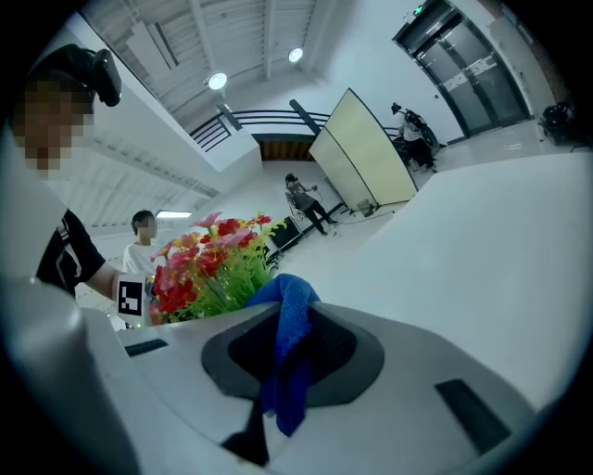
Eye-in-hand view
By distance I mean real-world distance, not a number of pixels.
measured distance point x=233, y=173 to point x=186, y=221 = 2.2 metres
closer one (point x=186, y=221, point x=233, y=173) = point x=233, y=173
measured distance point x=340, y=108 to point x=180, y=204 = 4.0 metres
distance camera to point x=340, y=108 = 1.6 metres
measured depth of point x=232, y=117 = 2.6 metres
